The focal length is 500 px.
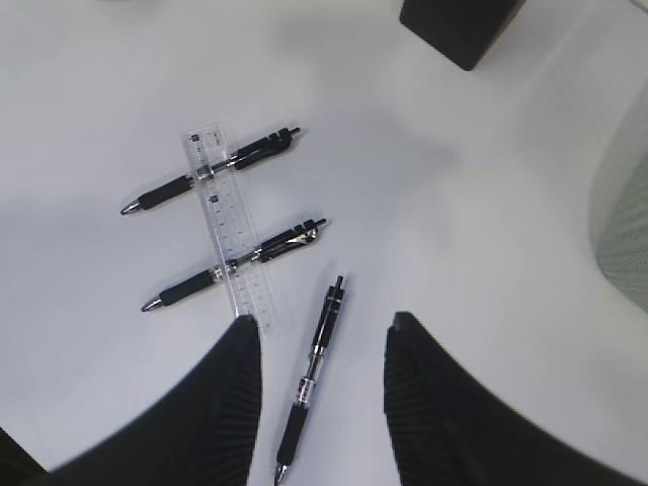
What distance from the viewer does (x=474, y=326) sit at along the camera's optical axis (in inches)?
14.34

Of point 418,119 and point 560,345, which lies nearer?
point 560,345

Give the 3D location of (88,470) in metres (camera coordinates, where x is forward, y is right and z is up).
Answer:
(0.062, -0.030, -0.031)

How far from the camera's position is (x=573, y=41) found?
1.357 ft

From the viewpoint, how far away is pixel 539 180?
388 mm

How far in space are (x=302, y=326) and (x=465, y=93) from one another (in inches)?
8.86

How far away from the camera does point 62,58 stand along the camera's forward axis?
40.1 centimetres

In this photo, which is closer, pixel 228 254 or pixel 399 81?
pixel 228 254

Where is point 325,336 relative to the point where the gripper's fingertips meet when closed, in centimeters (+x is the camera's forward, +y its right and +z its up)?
(22.9, 0.1, -5.4)

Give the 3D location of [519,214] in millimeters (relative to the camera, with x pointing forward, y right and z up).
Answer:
(382, 148, 8)

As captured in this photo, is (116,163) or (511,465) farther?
(116,163)

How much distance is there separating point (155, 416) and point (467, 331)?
319 mm

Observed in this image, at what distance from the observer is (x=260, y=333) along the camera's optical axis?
36.1cm

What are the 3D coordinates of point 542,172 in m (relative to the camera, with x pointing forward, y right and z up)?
(0.389, 0.168, 0.040)

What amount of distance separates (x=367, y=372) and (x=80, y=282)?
21.8 centimetres

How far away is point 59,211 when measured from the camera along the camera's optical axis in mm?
376

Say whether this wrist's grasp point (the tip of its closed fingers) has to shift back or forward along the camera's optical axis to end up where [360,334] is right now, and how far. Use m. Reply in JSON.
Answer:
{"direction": "forward", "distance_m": 0.241}

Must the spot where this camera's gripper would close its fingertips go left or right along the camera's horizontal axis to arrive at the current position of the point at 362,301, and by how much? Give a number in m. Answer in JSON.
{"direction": "right", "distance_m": 0.028}

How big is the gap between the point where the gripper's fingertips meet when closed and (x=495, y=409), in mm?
51

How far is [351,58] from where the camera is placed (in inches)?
16.00

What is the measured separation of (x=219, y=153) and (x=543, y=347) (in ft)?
0.92

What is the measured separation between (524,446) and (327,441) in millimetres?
307

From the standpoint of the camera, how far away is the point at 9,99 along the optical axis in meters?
0.39

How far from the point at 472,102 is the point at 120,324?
1.041 ft

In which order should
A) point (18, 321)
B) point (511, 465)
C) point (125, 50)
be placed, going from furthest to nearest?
point (125, 50) → point (18, 321) → point (511, 465)

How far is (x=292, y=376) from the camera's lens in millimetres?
356

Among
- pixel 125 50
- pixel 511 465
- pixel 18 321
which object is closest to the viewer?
pixel 511 465
